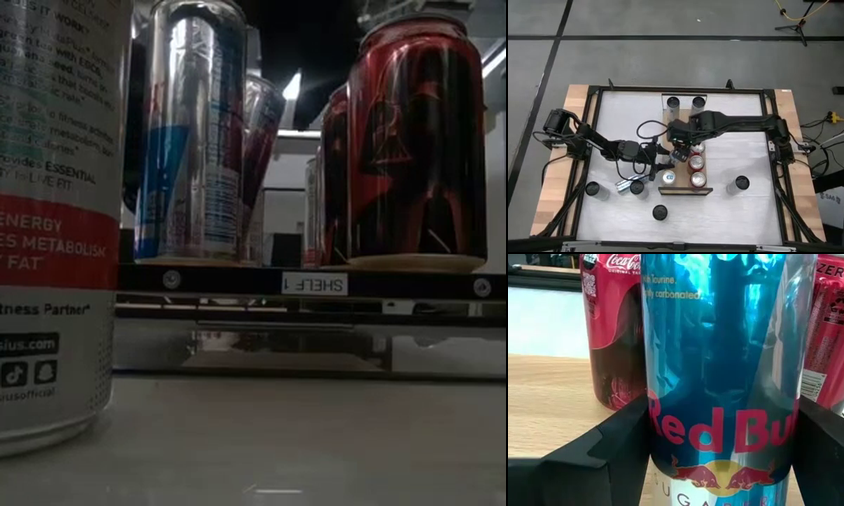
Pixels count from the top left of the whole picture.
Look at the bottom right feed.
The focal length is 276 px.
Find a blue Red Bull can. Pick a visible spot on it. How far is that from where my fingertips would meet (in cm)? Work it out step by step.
Where the fingertips would meet: pixel (711, 403), depth ≈ 11.0 cm
Blue Red Bull can: pixel (725, 353), depth ≈ 6.9 cm
Forward = object depth − fingertip depth = 6.9 − 11.0 = -4.1 cm
Right of the fingertips ≈ 0.0 cm
Down from the fingertips ≈ -2.0 cm
Total distance = √(forward² + right² + down²) = √((-4.1)² + 0.0² + (-2.0)²) = 4.6 cm
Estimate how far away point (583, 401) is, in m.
0.210
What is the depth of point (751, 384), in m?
0.071
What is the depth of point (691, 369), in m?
0.072
